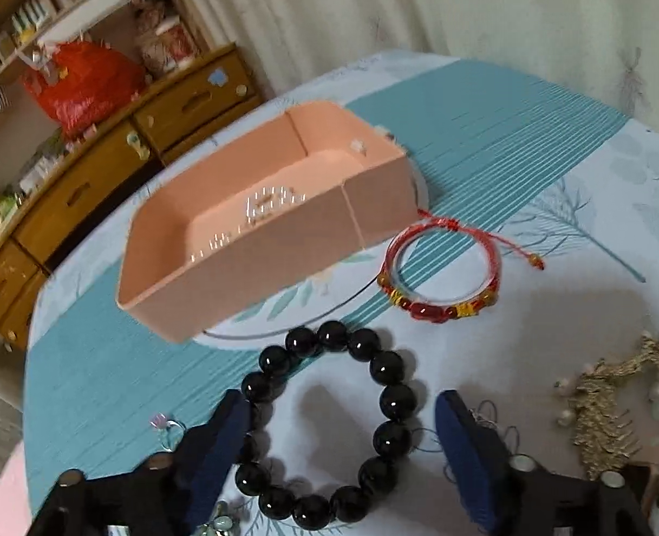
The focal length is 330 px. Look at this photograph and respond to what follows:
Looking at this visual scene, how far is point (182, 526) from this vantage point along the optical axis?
0.177 ft

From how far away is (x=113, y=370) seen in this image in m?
0.197

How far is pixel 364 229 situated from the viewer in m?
0.178

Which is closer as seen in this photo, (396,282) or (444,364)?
(444,364)

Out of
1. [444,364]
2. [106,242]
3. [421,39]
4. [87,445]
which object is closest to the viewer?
[444,364]

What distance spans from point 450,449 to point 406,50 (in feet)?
1.760

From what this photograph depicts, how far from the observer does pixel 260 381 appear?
0.144 meters

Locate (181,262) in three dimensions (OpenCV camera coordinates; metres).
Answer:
(-0.113, -0.007, 0.239)

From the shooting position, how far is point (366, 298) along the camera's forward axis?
168 mm

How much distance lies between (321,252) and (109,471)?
19.1cm

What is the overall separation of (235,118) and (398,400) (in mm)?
963

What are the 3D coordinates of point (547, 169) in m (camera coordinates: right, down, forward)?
(0.147, -0.073, 0.187)

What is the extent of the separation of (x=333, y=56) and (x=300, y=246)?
2.020 ft

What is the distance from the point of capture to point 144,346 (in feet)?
0.657

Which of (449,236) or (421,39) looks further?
(421,39)

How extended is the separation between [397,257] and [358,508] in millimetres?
123

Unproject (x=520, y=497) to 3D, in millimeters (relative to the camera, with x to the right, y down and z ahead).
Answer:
(44, 51, 53)

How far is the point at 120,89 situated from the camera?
0.784 metres

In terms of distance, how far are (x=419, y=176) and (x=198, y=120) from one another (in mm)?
833

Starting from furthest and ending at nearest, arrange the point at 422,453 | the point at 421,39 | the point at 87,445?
the point at 421,39, the point at 87,445, the point at 422,453

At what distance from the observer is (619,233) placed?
0.140m

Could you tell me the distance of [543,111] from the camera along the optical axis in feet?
0.772

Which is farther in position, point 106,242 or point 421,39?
point 421,39
